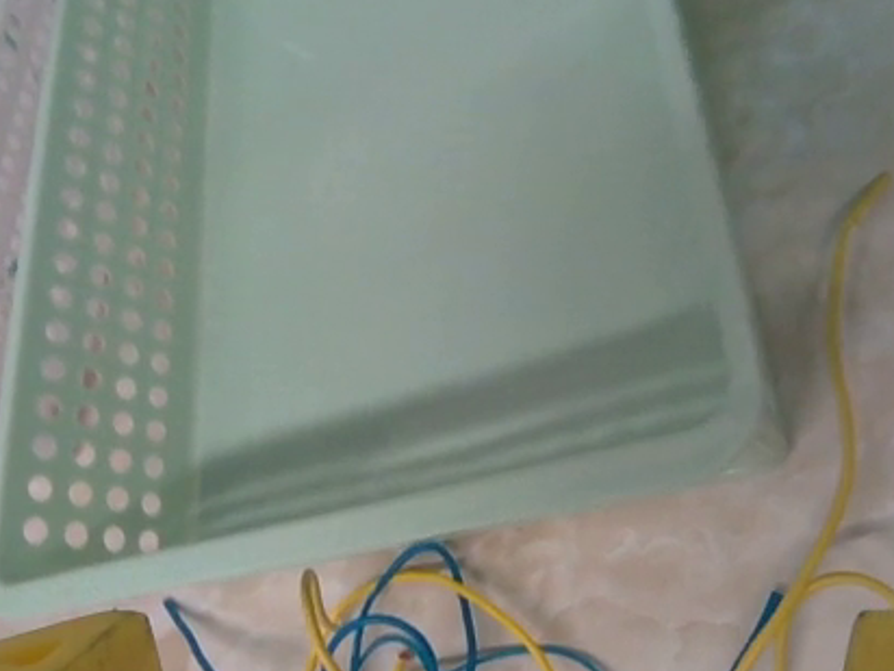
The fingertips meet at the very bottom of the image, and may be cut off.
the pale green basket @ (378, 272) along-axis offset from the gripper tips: 24.5 cm
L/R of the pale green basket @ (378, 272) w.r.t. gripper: Left
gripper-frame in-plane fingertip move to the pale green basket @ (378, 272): 4.6 cm to the left, then 5.4 cm down
